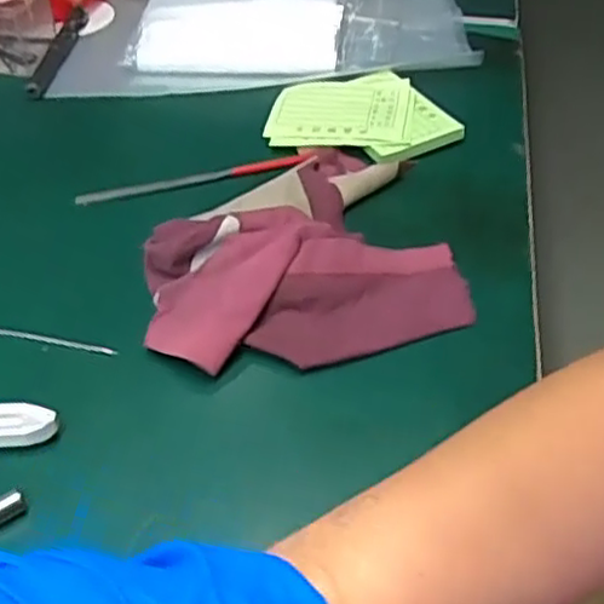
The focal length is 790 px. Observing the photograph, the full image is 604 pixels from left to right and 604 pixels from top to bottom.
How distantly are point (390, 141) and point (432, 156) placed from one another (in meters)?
0.030

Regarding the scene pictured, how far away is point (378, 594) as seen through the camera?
0.239 metres

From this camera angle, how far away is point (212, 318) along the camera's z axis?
1.288 feet

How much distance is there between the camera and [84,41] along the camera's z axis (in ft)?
2.139

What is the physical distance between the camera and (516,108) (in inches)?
22.21

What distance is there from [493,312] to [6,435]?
24.2cm

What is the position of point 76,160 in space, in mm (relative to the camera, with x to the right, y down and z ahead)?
(-155, -99, 553)

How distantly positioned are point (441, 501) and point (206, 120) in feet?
1.217

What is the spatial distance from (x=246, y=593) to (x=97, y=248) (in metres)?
0.337

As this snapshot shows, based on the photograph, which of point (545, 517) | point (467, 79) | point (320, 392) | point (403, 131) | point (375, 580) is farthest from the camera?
point (467, 79)

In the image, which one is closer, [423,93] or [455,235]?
[455,235]

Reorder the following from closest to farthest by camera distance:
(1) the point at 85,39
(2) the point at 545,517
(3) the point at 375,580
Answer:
(3) the point at 375,580, (2) the point at 545,517, (1) the point at 85,39

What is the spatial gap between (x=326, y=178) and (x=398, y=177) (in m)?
0.048

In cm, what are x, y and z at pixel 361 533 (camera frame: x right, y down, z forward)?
(1.9, 7.1, 25.2)

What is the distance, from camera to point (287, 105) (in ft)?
1.818

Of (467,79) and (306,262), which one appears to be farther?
(467,79)

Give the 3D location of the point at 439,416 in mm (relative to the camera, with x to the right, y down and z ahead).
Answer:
(66, 54, 381)

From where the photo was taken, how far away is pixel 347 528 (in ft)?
0.836

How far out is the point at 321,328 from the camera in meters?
0.403

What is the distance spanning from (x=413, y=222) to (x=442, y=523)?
24.2cm

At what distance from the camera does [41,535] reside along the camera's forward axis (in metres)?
0.343

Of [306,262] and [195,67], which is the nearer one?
[306,262]

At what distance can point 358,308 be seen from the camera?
0.411m
